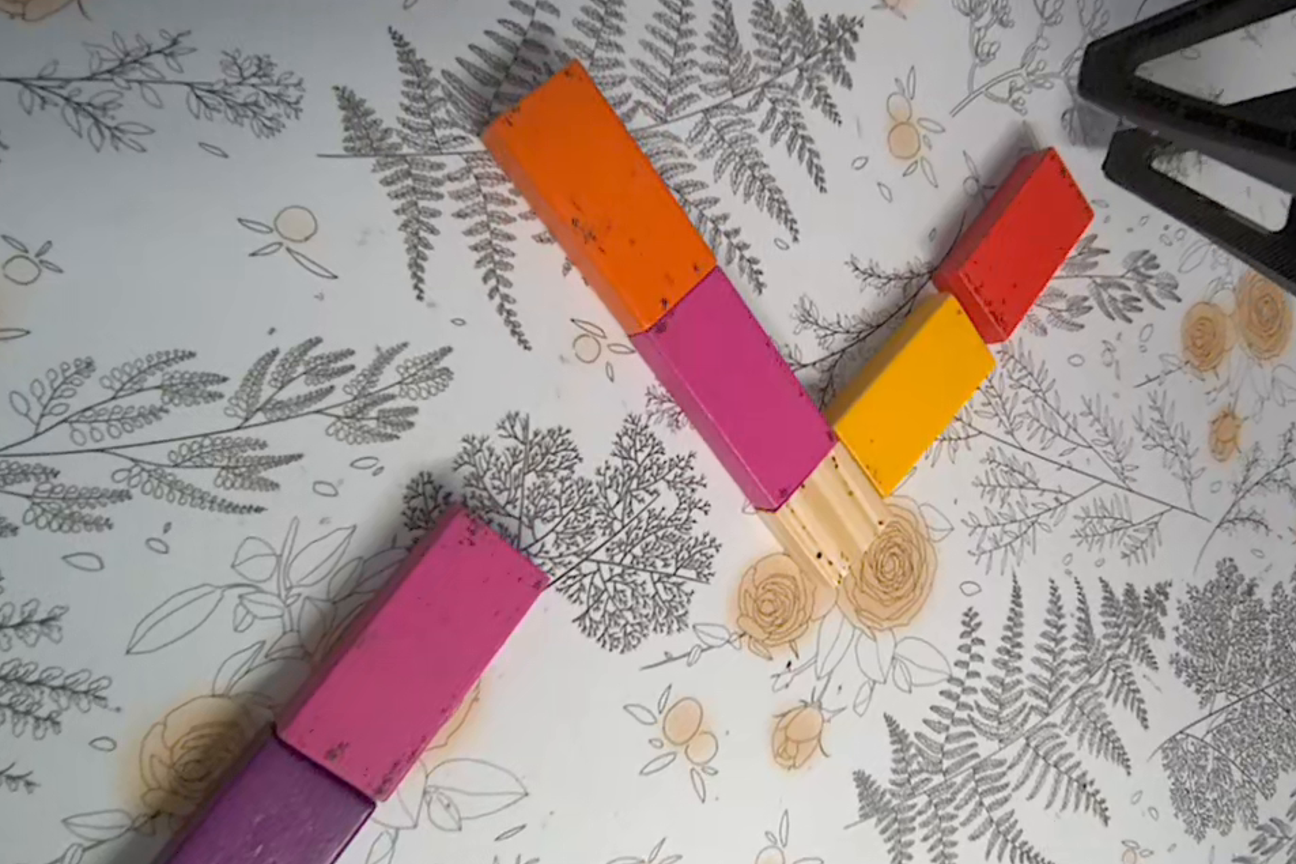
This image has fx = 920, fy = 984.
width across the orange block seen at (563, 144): 31 mm
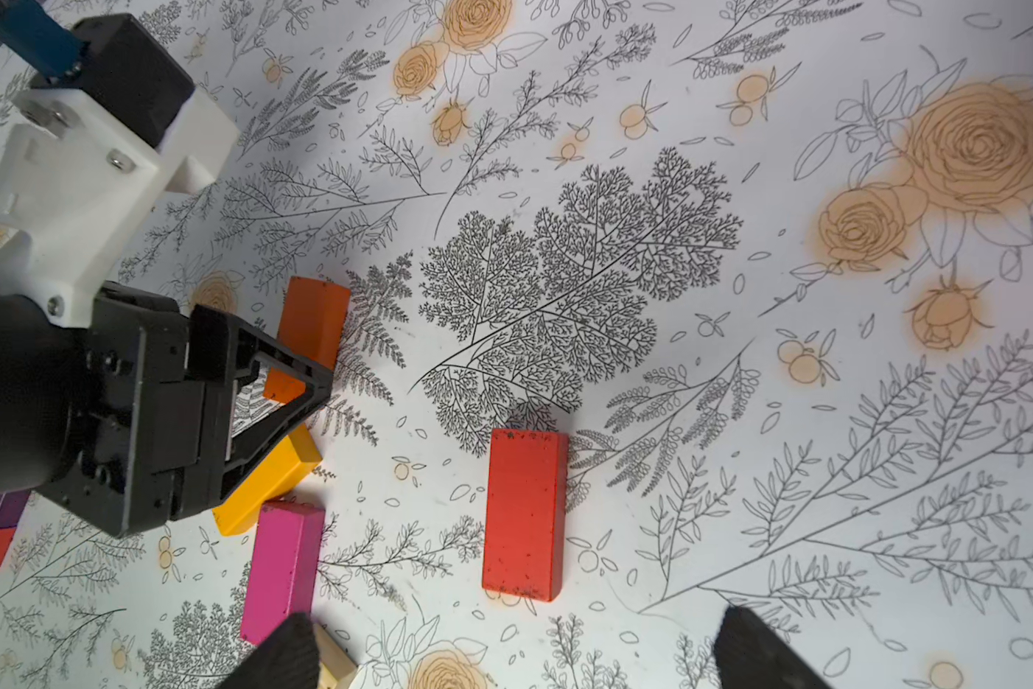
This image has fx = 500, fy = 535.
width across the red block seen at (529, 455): 32 mm
